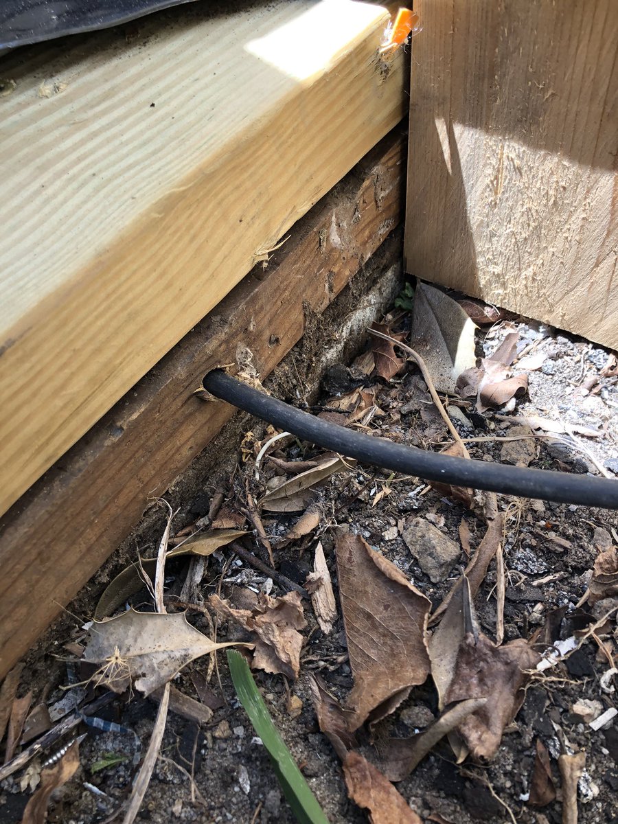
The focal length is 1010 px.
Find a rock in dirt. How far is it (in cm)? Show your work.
Location: (431, 548)
Edges: (411, 520), (448, 573)
Size in pixels = √((448 - 411)² + (573 - 520)²) = 65 px
Actual size ≈ 2.2 cm
Depth = focal length · actual size / size in pixels = 1010 · 2.2 / 65 = 34.2 cm
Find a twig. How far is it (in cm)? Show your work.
Location: (429, 386)
Edges: (376, 329), (469, 456)
Size in pixels = √((469 - 376)² + (456 - 329)²) = 157 px
Actual size ≈ 6.3 cm
Depth = focal length · actual size / size in pixels = 1010 · 6.3 / 157 = 40.5 cm
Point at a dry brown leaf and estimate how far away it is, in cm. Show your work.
Location: (380, 629)
Edges: (359, 536), (391, 711)
Size in pixels = √((391 - 359)² + (711 - 536)²) = 178 px
Actual size ≈ 5.7 cm
Depth = focal length · actual size / size in pixels = 1010 · 5.7 / 178 = 32.3 cm
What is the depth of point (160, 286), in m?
0.302
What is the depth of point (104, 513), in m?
0.320
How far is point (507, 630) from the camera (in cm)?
32.8
